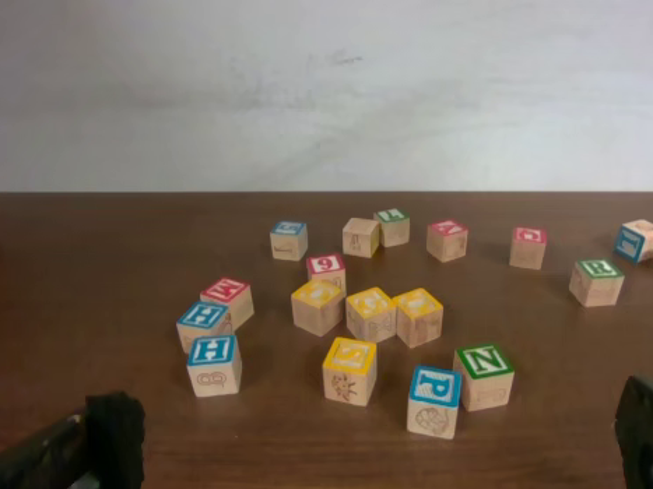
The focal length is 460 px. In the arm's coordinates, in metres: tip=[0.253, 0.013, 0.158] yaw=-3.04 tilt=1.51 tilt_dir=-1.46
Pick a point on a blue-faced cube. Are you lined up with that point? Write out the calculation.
Blue-faced cube: at (214, 356)
Going straight down, the gripper lands: below the picture
Offset right in the picture: about -0.103 m
Offset up in the picture: about 0.163 m
Picture right, in the arm's axes = (cos(yaw), sin(yaw)) = (cos(-3.04), sin(-3.04)) = (-0.995, -0.101)
Picture up, in the arm's axes = (-sin(yaw), cos(yaw)) = (0.101, -0.995)
Move = offset right * picture right + offset up * picture up = -0.103 * (-0.995, -0.101) + 0.163 * (0.101, -0.995) = (0.119, -0.152) m
New position = tip + move = (0.253, 0.013) + (0.119, -0.152) = (0.372, -0.139) m
Length of the move = sqrt(0.119^2 + (-0.152)^2) = 0.193 m
Lined up (within 0.02 m)? 0.193 >= 0.02, so no
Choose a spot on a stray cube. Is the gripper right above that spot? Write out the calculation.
Stray cube: at (435, 393)
Going straight down, the gripper lands: below the picture
Offset right in the picture: about 0.042 m
Offset up in the picture: about 0.132 m
Picture right, in the arm's axes = (cos(yaw), sin(yaw)) = (cos(-3.04), sin(-3.04)) = (-0.995, -0.101)
Picture up, in the arm's axes = (-sin(yaw), cos(yaw)) = (0.101, -0.995)
Move = offset right * picture right + offset up * picture up = 0.042 * (-0.995, -0.101) + 0.132 * (0.101, -0.995) = (-0.028, -0.136) m
New position = tip + move = (0.253, 0.013) + (-0.028, -0.136) = (0.225, -0.123) m
Length of the move = sqrt((-0.028)^2 + (-0.136)^2) = 0.139 m
Lined up (within 0.02 m)? 0.139 >= 0.02, so no
